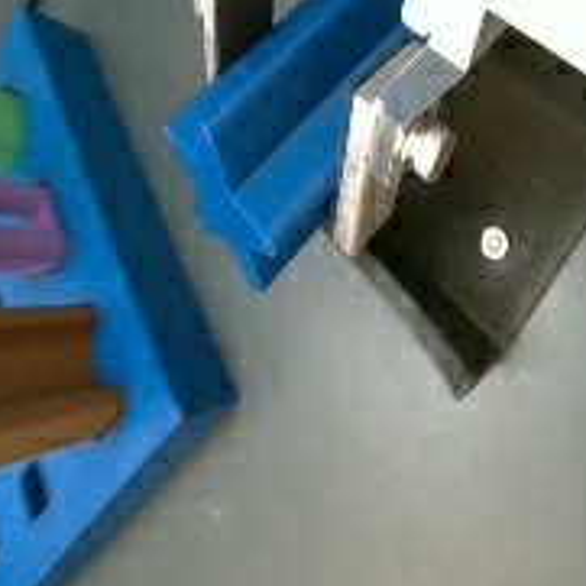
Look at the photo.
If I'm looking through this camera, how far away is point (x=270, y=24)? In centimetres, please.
14.7
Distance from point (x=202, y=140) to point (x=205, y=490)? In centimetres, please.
20.6
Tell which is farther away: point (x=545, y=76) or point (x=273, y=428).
point (x=273, y=428)
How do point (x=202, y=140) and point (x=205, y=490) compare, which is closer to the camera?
point (x=202, y=140)
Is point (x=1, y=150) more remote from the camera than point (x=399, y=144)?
Yes.
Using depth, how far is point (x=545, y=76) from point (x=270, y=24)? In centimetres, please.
11.7
